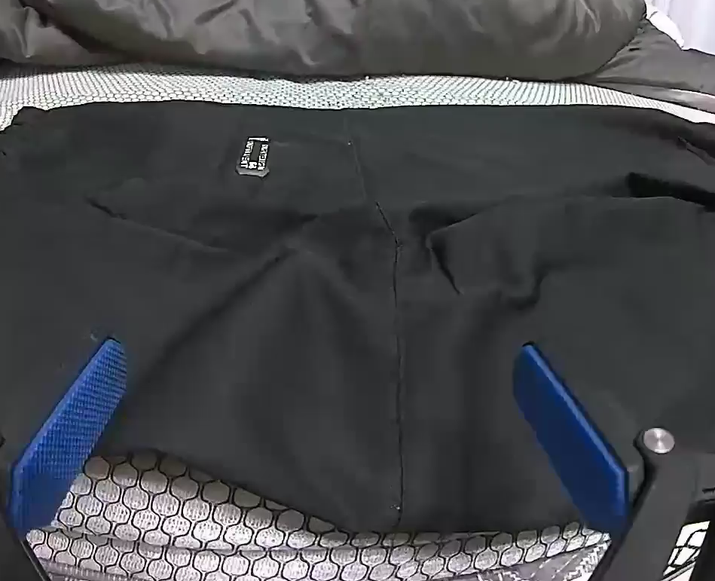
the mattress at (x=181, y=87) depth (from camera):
51.3 cm
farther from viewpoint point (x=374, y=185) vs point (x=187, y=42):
point (x=187, y=42)
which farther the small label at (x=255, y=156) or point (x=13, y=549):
the small label at (x=255, y=156)
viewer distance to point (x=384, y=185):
29.9 cm
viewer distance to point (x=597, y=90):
63.2 cm
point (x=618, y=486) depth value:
6.7 cm
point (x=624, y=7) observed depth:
63.1 cm
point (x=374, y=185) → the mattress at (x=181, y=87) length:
36.7 cm
